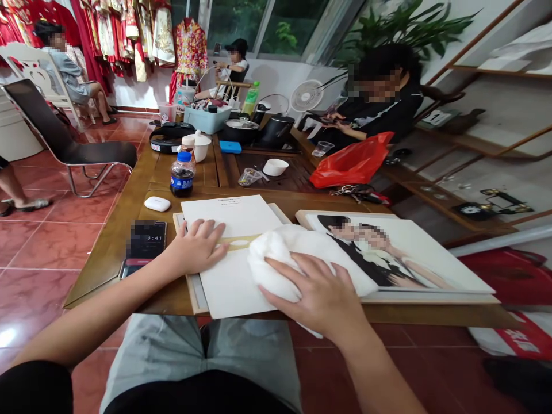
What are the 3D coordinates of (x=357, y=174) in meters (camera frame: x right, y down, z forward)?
(0.243, -0.145, 0.813)

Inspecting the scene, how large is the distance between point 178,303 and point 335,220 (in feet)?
1.364

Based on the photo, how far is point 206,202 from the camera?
416 mm

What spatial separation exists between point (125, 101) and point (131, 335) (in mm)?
4012

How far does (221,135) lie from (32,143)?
1874 mm

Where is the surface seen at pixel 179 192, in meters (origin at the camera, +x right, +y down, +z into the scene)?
(-0.240, -0.053, 0.442)

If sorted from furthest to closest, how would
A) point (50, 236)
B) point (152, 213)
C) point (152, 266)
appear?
point (50, 236)
point (152, 213)
point (152, 266)

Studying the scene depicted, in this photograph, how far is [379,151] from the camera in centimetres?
75.1

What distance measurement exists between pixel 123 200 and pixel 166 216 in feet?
0.445

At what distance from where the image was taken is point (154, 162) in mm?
542

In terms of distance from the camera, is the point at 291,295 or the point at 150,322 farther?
the point at 150,322

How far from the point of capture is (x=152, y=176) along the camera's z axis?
484 mm

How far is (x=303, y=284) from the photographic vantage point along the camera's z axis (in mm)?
286

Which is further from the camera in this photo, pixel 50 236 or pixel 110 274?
pixel 50 236

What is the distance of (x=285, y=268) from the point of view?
11.71 inches

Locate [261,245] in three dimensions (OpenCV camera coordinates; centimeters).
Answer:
(-2.3, 8.4, 32.9)

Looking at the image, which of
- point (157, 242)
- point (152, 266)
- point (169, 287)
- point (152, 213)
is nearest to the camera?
point (152, 266)

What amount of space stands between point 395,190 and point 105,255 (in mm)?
2211

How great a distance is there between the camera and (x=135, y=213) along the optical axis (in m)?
0.358

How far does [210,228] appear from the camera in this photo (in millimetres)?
344

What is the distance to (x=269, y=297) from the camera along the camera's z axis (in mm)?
265

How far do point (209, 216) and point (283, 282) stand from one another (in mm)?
206
